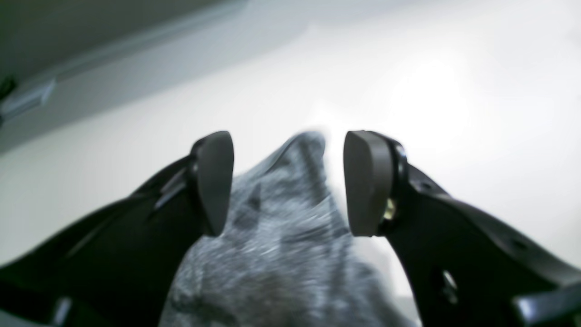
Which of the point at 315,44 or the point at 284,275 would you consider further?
the point at 315,44

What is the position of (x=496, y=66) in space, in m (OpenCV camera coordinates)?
(0.198, -0.098, 0.240)

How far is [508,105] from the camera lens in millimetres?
215

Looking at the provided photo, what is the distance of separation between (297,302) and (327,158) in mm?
123

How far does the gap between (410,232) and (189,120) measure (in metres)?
0.313

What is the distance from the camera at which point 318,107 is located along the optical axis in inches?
10.76

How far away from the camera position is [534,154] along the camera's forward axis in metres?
0.188

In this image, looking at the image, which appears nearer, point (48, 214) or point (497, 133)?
point (497, 133)

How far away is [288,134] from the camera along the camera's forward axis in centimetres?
26.3

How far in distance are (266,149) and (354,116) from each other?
9.8cm

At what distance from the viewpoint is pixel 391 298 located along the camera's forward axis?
0.554ft

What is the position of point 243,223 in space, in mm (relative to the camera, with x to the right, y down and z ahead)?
(-45, 50, 216)

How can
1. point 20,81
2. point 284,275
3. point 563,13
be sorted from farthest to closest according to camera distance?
point 20,81 → point 563,13 → point 284,275

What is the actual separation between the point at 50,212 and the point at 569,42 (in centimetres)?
60.5

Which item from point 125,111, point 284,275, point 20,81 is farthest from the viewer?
point 20,81

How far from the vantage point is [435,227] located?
0.066m

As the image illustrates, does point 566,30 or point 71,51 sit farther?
point 71,51

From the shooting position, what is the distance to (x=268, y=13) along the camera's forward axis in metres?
0.417

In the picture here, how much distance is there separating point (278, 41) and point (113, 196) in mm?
300

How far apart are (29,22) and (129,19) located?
17.4 centimetres

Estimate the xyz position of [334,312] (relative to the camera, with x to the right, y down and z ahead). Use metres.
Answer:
(0.026, 0.099, 0.167)

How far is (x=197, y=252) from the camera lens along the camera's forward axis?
0.710ft

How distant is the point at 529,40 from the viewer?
9.71 inches
